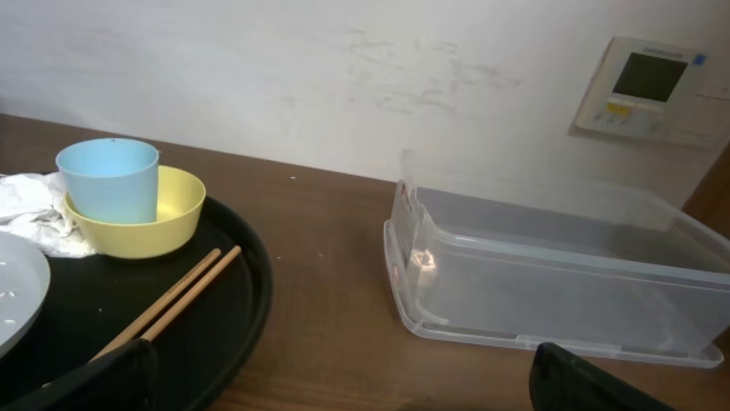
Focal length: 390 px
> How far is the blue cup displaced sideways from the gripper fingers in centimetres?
Left by 22 cm.
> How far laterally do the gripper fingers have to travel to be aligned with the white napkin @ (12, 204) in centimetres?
Left by 29 cm.
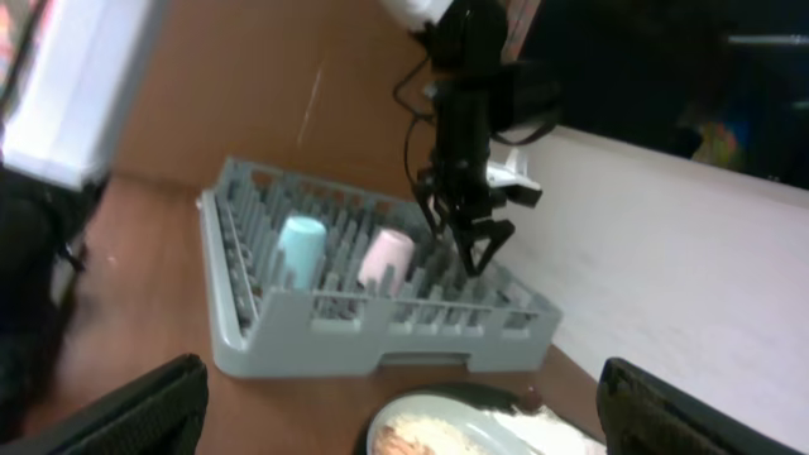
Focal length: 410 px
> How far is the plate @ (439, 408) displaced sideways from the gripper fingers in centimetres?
Right by 4 cm.
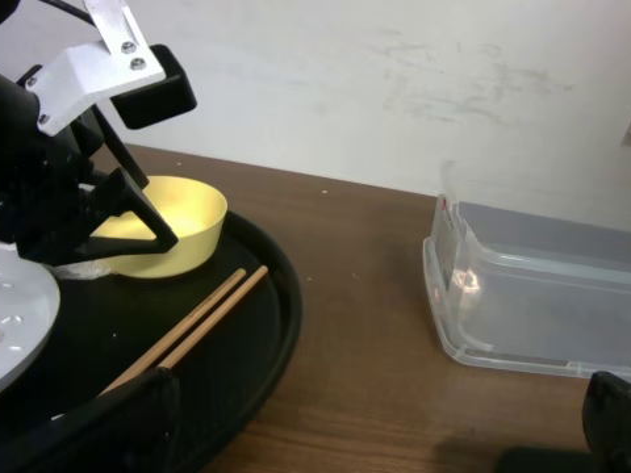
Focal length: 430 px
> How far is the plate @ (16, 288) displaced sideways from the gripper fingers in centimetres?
Left by 27 cm.
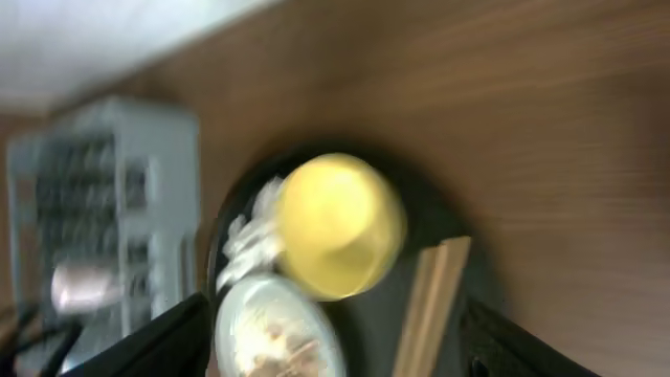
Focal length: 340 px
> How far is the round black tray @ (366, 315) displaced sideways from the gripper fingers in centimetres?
Right by 3 cm.
